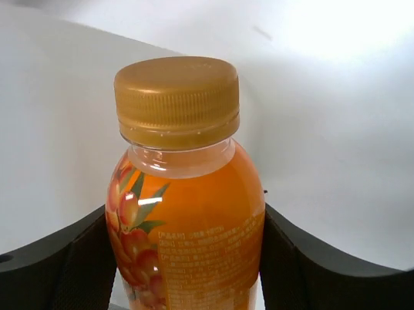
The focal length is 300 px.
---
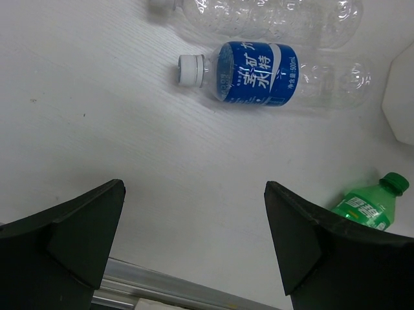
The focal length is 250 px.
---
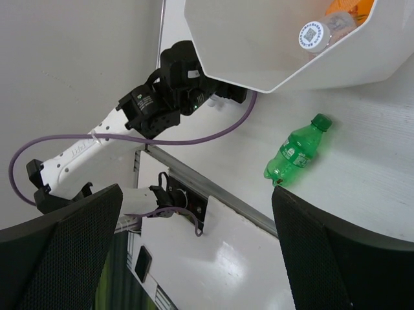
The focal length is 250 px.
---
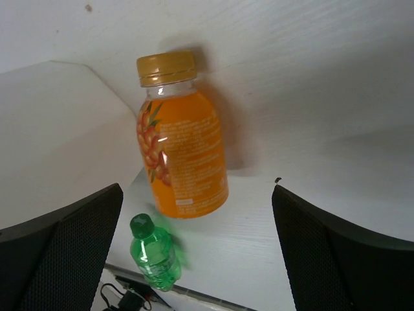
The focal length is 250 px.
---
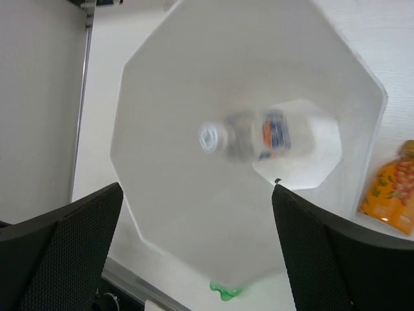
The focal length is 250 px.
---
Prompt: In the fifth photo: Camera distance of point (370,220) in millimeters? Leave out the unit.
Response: 373

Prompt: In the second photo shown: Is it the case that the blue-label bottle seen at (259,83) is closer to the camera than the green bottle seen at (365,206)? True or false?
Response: True

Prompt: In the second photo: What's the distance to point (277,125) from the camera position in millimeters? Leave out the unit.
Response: 319

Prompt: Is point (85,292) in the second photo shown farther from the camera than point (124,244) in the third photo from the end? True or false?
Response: False

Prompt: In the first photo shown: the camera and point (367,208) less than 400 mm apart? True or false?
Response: True

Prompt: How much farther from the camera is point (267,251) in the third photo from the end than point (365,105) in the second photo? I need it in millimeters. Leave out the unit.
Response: 244

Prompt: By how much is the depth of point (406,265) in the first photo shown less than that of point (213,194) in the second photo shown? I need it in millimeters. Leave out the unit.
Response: 284

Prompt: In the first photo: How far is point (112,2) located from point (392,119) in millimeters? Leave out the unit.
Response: 430

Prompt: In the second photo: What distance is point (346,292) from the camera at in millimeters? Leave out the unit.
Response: 66

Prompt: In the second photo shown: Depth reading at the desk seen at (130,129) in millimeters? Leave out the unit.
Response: 278

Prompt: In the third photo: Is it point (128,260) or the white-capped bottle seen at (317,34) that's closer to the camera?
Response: white-capped bottle seen at (317,34)

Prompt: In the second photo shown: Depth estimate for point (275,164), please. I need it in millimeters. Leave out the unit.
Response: 330

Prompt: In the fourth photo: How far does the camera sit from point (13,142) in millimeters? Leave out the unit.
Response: 169

